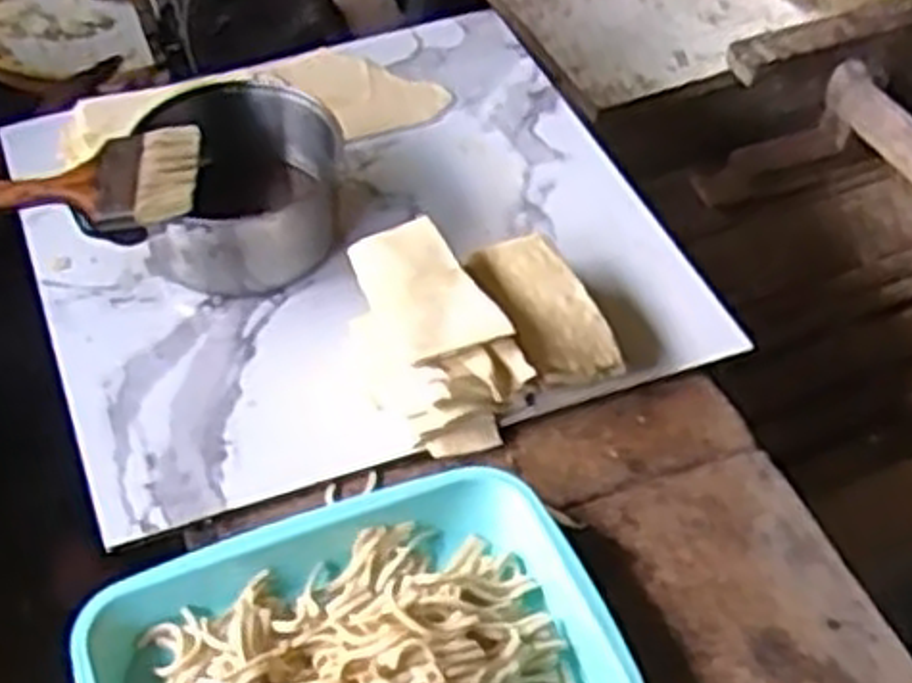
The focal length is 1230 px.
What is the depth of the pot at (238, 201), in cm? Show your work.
Edge pixels: (238, 80), (238, 297)
Physical size ≈ 17.3 cm
Size in pixels = 297 − 80 = 217 px
Distance = focal length × physical size ÷ size in pixels = 1230 × 17.3 ÷ 217 = 98.1 cm
